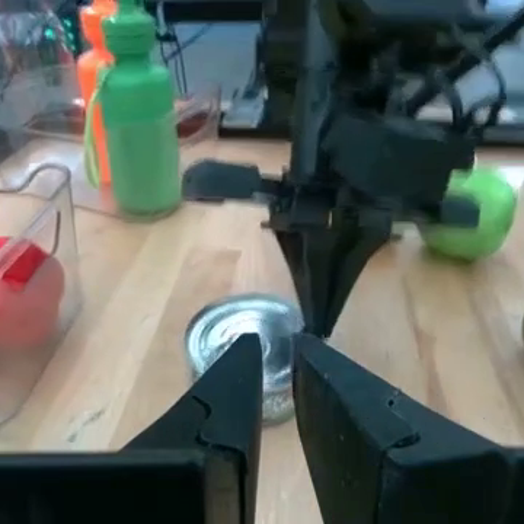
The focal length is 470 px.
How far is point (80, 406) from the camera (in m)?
0.297
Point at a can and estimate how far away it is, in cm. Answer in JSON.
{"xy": [258, 313], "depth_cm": 31.8}
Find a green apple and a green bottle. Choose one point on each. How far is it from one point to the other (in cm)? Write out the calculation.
Green apple: at (481, 184), depth ≈ 38.1 cm
Green bottle: at (137, 92), depth ≈ 41.8 cm
Offset in the image plane ≈ 29.9 cm
Depth offset = 41.8 − 38.1 = 3.7 cm
Distance = √(offset in the image plane² + depth offset²) = √(29.9² + 3.7²) = 30.1 cm
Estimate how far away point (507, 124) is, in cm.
65.3
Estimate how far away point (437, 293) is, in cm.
38.0
